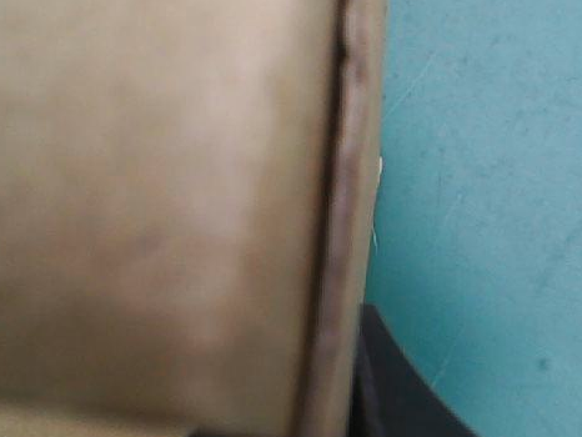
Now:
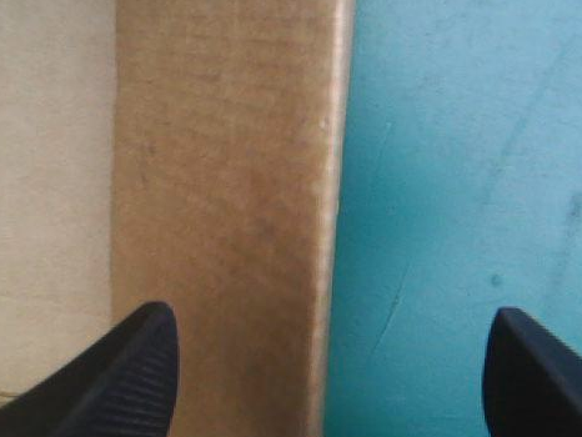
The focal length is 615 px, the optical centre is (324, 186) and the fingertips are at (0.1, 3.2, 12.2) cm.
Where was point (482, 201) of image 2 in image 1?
[540, 284]
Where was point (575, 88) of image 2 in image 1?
out of view
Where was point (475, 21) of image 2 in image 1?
[555, 116]
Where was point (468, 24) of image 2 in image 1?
[548, 118]
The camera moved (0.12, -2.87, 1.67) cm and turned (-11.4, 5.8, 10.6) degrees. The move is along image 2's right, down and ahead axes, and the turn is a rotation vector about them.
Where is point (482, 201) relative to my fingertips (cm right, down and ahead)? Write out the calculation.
In image 1: (540, 284)
Lens distortion: small
Corrected for the turn = (540, 284) rotated by (11.4, -5.8, -10.6) degrees = (474, 126)
Disparity in y = 126 - 201 = -75 px
Pixels from centre = 126 - 186 = -60 px
Depth = (focal length * move down - pixels from centre * move ahead) / disparity = (615 * (-2.87) - (-60) * 1.67) / (-75) = (-1765.05 - (-100.2)) / (-75) = -1664.85 / (-75) = 22.2 cm
Right of the camera = (x - centre x) * depth / focal length = (482 - 324) * 22.2 / 615 = 5.7 cm
Down from the camera = (y - centre y) * depth / focal length = (201 - 186) * 22.2 / 615 = 0.5 cm
Offset = (right, down, depth) - fingertips = (5.7, 0.5, 22.2) - (0.1, 3.2, 12.2) = (5.6, -2.7, 10.0) cm
Between the fingers? no
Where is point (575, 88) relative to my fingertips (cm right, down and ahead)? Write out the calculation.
In image 1: out of view, so can't triangulate
Depth by eye ≈ 21.3 cm
Right of the camera = (x - centre x) * depth / focal length = (575 - 324) * 21.3 / 615 = 8.7 cm
Down from the camera = (y - centre y) * depth / focal length = (88 - 186) * 21.3 / 615 = -3.4 cm
Offset = (right, down, depth) - fingertips = (8.7, -3.4, 21.3) - (0.1, 3.2, 12.2) = (8.6, -6.6, 9.1) cm
Between the fingers? no
